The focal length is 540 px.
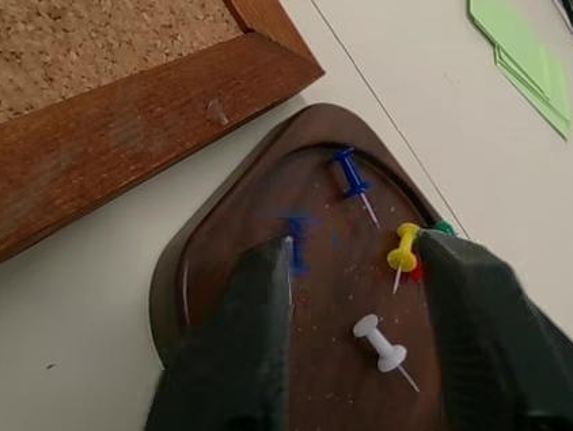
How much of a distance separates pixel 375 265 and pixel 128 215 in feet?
0.252

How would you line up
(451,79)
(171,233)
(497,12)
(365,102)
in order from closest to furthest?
(171,233), (365,102), (451,79), (497,12)

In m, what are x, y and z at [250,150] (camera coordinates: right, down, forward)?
(-0.010, -0.019, 0.154)

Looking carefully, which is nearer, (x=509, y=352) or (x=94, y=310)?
(x=509, y=352)

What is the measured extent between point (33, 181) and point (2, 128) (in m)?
0.011

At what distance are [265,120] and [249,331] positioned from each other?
0.331 feet

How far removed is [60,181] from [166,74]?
39mm

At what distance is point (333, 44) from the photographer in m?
0.205

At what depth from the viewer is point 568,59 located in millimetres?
463

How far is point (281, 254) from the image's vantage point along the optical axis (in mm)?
95

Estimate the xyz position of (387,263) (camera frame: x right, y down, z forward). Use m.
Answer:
(0.031, 0.015, 0.166)

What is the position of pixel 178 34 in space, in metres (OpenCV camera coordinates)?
(-0.027, -0.045, 0.132)

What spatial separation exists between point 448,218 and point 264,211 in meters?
0.116

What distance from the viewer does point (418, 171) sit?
0.218 meters

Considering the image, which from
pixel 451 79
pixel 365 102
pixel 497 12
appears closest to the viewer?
pixel 365 102

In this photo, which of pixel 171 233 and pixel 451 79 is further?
pixel 451 79

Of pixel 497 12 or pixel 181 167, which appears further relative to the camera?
pixel 497 12

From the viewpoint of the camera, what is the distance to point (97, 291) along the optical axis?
4.24 inches

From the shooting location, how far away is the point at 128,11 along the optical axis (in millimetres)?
125

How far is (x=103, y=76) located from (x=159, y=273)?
0.142 ft

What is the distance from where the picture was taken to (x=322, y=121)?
6.26 inches

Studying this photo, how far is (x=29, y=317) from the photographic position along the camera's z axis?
9.8 cm

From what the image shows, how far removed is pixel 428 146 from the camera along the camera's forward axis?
9.06 inches
